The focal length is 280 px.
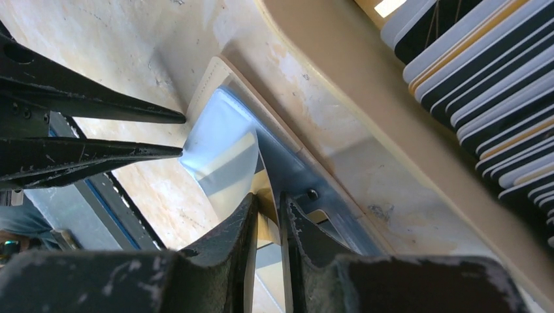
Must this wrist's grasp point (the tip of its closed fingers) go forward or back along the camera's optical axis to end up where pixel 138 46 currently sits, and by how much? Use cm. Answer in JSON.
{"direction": "forward", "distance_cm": 2.4}

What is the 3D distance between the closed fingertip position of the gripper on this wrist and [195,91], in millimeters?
75

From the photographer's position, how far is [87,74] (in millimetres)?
231

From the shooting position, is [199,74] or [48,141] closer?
[48,141]

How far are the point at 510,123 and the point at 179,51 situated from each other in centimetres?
14.9

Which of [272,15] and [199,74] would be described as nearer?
[272,15]

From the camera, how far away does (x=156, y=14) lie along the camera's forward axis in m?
0.151

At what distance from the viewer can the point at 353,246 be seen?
129mm

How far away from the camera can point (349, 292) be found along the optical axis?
0.032 m

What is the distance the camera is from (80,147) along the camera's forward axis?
128mm

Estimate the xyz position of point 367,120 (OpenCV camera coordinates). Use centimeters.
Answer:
(2.0, -0.9, 6.4)

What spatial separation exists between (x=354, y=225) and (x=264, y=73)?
0.267 feet

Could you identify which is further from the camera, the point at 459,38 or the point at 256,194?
the point at 256,194

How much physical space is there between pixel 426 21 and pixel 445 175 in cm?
3.9

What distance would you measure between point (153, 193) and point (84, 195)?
0.190 metres

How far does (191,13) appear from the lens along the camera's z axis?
13.7 centimetres

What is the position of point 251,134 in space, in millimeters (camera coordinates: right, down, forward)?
(-12, -12, 139)

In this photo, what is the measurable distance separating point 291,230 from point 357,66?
0.176 ft

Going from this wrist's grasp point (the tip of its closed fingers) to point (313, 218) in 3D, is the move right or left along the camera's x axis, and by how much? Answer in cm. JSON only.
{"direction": "right", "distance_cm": 2.2}

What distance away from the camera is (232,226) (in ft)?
0.310

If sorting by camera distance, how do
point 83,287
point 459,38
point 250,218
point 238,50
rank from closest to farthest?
point 83,287 → point 459,38 → point 250,218 → point 238,50

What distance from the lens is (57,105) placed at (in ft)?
0.486

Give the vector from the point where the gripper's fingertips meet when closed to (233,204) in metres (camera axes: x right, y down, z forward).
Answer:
(-0.023, 0.008, 0.028)

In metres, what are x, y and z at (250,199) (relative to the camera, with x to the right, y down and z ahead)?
(-0.012, 0.018, 0.126)

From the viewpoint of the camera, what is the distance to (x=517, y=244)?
0.064 metres

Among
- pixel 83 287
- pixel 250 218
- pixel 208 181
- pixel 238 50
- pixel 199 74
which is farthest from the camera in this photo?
pixel 208 181

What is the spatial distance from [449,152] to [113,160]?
6.08 inches
